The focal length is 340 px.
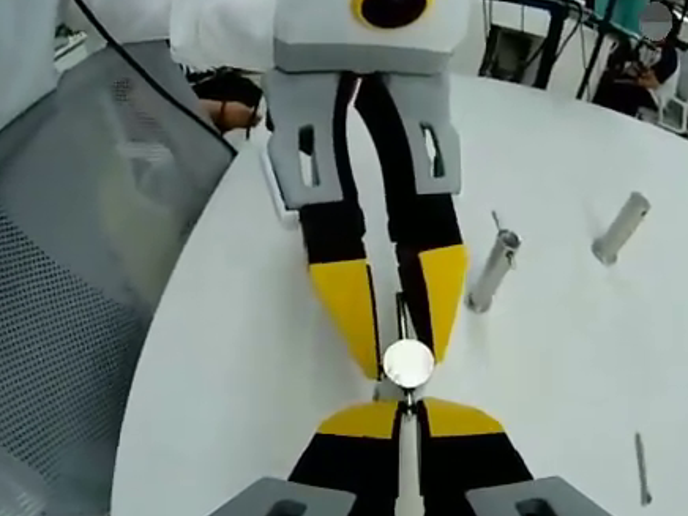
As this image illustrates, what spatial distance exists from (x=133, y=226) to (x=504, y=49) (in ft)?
7.79

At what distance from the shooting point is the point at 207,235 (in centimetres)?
25.3

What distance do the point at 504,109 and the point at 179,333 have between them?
1.476 ft

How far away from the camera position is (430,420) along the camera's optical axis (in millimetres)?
93

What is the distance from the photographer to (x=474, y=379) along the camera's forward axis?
17.3cm

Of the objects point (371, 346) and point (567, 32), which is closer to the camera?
point (371, 346)

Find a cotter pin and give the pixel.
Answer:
(409, 412)

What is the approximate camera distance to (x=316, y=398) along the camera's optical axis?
0.568 ft

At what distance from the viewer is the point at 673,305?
182 millimetres

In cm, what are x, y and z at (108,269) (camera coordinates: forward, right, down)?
(20.9, -18.2, 0.9)

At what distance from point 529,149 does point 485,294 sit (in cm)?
23.4

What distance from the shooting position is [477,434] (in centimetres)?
7.8

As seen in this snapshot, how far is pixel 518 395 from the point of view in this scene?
6.42 inches

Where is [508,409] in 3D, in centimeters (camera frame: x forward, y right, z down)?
(15.8, 9.0, 8.7)

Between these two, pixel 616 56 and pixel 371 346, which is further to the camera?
pixel 616 56

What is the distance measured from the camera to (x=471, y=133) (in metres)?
0.34

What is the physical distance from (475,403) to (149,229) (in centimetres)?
26.8
